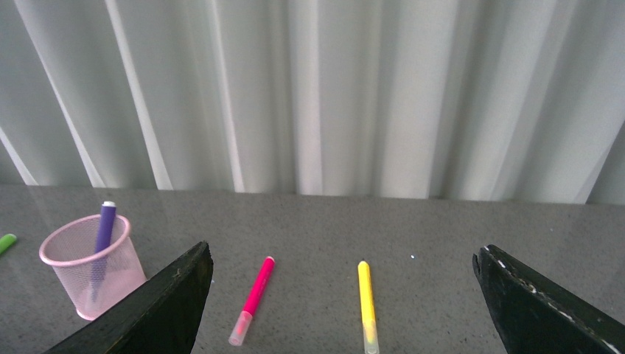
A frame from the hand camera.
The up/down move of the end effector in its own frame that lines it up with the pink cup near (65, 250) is 20.2 cm down.
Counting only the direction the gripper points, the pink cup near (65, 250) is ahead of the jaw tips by 22.9 cm.
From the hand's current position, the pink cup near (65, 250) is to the left.
